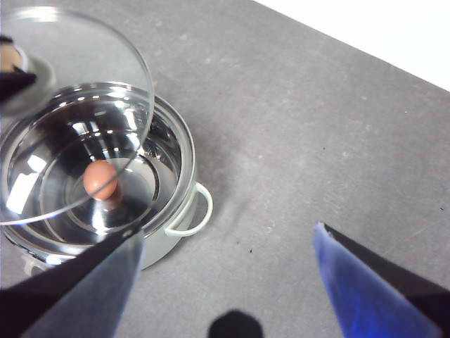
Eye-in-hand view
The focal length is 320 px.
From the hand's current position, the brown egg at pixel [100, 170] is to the left.
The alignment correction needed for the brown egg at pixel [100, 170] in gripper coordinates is 17.1 centimeters left and 8.4 centimeters down.
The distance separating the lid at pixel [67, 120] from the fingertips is 38.0 centimeters.
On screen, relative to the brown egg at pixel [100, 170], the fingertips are lower.
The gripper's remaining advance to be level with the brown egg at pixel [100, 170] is 27.7 centimeters.
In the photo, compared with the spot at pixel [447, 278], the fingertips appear higher.
